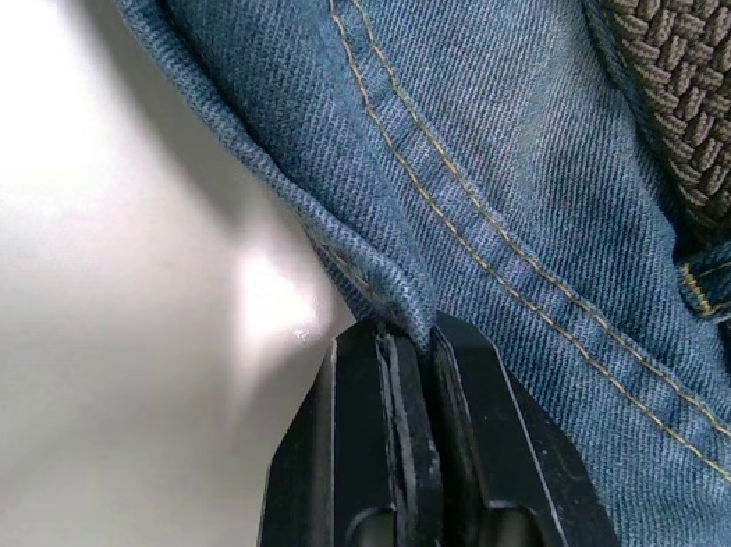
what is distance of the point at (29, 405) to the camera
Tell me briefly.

84 millimetres.

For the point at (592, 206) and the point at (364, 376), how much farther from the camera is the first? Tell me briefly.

39 millimetres, approximately.

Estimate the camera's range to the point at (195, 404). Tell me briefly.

92 millimetres or so.

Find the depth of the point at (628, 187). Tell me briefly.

It's 107 millimetres away.

